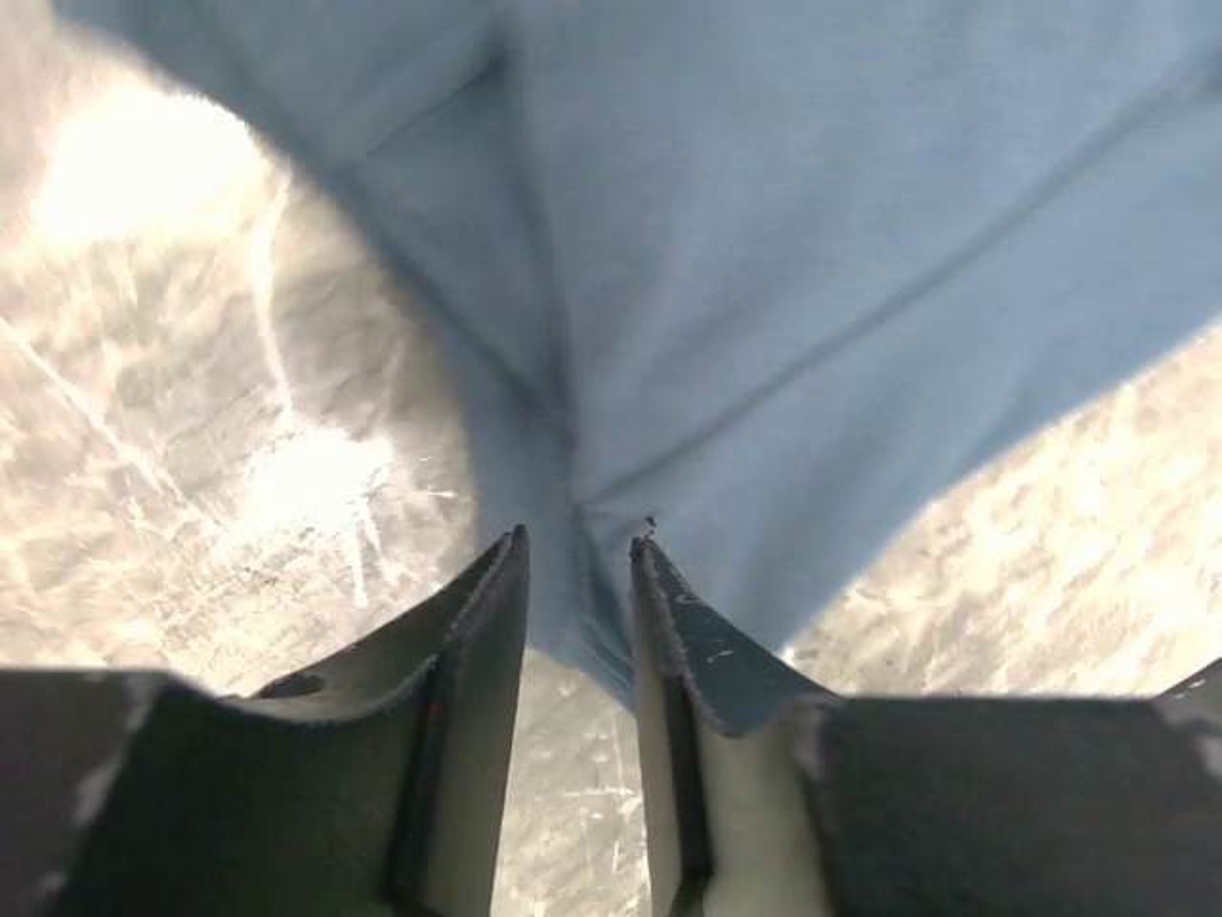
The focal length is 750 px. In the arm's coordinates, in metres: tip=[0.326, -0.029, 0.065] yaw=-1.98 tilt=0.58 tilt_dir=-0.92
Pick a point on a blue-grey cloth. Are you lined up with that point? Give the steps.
Blue-grey cloth: pixel (757, 266)
Where the gripper would land: (521, 450)
Gap right in the picture: about 0.065 m
Gap up in the picture: about 0.047 m
Picture right, in the arm's axes = (cos(yaw), sin(yaw)) = (cos(-1.98), sin(-1.98)) = (-0.398, -0.917)
Picture up, in the arm's axes = (-sin(yaw), cos(yaw)) = (0.917, -0.398)
Move = gap right * picture right + gap up * picture up = 0.065 * (-0.398, -0.917) + 0.047 * (0.917, -0.398) = (0.017, -0.078) m
New position = tip + move = (0.326, -0.029) + (0.017, -0.078) = (0.343, -0.107) m
Length of the move = sqrt(0.017^2 + (-0.078)^2) = 0.080 m
Lined up (within 0.02 m)? 0.080 >= 0.02, so no
